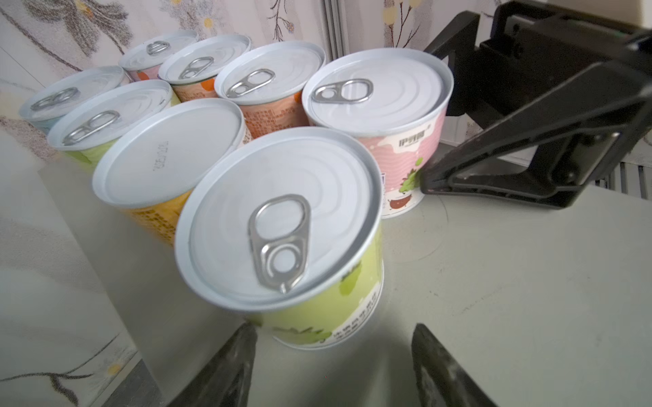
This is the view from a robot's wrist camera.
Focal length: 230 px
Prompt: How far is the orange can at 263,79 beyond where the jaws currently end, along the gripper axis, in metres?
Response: I'd say 0.103 metres.

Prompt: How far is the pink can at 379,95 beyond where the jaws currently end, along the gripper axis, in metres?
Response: I'd say 0.064 metres.

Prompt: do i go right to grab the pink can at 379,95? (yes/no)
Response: yes

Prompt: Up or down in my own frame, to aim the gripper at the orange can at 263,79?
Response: It's up.

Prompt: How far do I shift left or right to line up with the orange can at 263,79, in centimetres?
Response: About 4.3 centimetres to the left, I think.

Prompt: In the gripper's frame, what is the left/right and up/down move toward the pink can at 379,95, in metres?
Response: Shift 0.025 metres to the right and 0.081 metres up.

